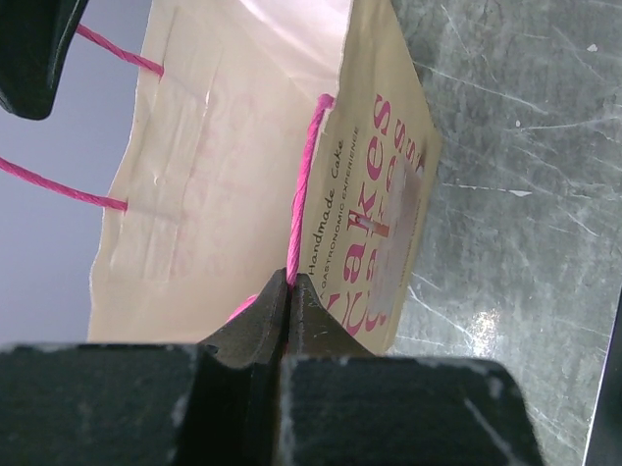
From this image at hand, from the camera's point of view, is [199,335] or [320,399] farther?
[199,335]

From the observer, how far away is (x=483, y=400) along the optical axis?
1.23 inches

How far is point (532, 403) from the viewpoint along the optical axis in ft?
1.461

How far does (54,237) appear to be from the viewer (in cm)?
59.6

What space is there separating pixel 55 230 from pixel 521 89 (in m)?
0.697

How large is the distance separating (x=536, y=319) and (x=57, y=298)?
0.695 metres

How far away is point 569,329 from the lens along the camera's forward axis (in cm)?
43.1

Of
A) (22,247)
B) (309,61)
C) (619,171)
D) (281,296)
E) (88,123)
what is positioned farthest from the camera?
(88,123)

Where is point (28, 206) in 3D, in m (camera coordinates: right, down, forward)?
(-0.417, -0.039, 0.560)

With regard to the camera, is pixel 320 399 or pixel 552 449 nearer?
pixel 320 399

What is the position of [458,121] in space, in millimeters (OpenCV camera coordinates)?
(201, -152, 521)

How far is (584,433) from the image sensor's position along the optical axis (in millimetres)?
416

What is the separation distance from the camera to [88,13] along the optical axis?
22.96 inches

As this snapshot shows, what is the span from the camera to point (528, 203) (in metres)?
0.465

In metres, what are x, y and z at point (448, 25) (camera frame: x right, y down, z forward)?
(0.195, -0.294, 0.540)

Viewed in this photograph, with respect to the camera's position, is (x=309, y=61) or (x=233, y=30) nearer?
(x=233, y=30)

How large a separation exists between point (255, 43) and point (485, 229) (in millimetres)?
368

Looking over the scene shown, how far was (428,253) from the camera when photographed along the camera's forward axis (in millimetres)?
531

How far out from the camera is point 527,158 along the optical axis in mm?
469

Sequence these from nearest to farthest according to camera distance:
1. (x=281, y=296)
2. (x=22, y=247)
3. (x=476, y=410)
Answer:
(x=476, y=410) < (x=281, y=296) < (x=22, y=247)

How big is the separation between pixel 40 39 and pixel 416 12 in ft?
1.846

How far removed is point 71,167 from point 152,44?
489 mm

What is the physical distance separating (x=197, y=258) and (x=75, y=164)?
46.7 centimetres
